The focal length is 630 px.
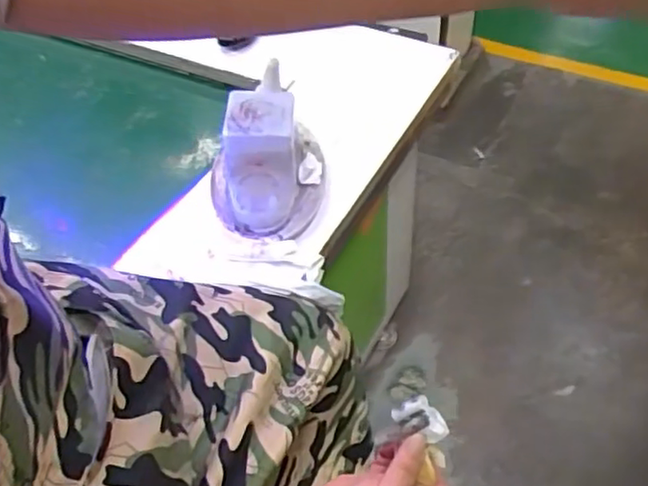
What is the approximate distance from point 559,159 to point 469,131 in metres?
0.330

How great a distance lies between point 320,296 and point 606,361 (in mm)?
1049

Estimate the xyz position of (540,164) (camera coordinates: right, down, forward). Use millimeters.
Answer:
(720, -262, 2062)

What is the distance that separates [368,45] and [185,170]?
17.47 inches

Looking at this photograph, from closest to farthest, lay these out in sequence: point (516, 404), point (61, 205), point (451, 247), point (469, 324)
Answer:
point (61, 205) < point (516, 404) < point (469, 324) < point (451, 247)

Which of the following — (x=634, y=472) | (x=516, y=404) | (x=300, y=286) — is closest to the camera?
(x=300, y=286)

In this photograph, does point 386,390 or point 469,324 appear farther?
point 469,324

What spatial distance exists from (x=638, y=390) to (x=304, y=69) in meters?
1.112

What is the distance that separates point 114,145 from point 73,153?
7.3 cm

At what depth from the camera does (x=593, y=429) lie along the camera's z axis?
4.828 ft

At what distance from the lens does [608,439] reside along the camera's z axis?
1.450m

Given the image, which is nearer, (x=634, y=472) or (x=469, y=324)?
(x=634, y=472)

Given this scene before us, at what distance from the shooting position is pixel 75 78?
1.317 m

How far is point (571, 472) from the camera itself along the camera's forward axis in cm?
140.7

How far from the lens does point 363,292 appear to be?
1400 mm

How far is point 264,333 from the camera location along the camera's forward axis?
694 millimetres

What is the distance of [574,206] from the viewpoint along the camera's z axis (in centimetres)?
191.2

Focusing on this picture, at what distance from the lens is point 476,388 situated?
1.582m

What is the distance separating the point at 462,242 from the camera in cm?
188.0

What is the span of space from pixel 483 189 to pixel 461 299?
1.426 ft

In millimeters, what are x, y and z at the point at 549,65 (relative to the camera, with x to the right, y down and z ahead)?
(888, -698, 2444)

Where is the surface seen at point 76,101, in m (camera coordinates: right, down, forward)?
(-0.484, -0.278, 1.272)

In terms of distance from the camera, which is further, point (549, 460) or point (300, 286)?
point (549, 460)
